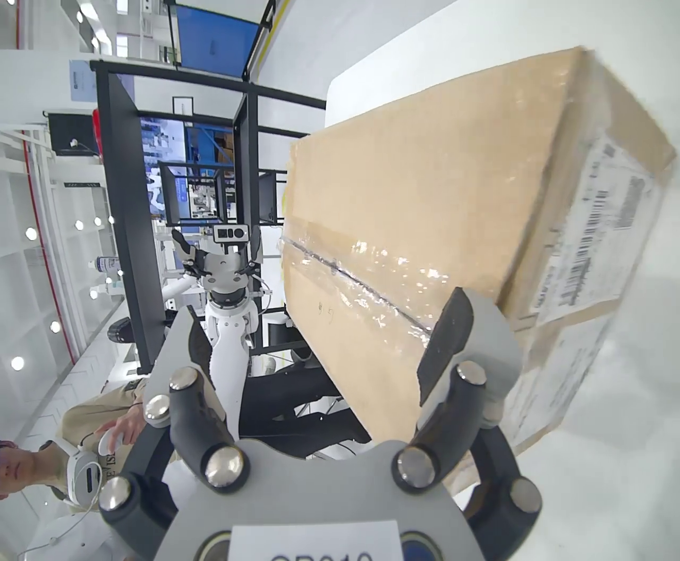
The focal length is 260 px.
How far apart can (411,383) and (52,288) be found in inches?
225.76

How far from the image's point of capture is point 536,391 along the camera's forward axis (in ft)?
0.493

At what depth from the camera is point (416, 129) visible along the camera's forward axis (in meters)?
0.133

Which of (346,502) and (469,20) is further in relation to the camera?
(469,20)

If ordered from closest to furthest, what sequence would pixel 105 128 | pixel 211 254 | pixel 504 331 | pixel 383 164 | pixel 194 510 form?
pixel 194 510, pixel 504 331, pixel 383 164, pixel 211 254, pixel 105 128

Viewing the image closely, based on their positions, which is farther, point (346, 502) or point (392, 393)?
point (392, 393)

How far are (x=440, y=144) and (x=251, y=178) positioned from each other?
2.308 ft

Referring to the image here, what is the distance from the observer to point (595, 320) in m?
0.156

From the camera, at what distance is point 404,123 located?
0.142 m

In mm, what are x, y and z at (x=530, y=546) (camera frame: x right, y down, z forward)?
(212, 279, 244)

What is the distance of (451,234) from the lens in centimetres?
11.7

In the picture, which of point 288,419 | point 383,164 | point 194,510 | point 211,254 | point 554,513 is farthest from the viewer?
point 288,419

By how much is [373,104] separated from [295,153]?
22.2cm

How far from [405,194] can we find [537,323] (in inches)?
3.57

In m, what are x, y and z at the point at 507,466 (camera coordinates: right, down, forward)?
(0.049, 0.051, 0.068)

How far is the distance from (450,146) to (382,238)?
6.2 centimetres

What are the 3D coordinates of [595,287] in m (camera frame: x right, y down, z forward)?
(0.148, 0.003, 0.135)

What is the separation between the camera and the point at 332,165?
0.713 feet

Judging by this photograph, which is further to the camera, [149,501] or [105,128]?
[105,128]

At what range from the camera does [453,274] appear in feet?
0.378

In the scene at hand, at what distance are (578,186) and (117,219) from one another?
2.609ft

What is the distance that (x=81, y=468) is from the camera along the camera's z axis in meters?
0.690

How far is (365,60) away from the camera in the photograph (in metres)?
0.426
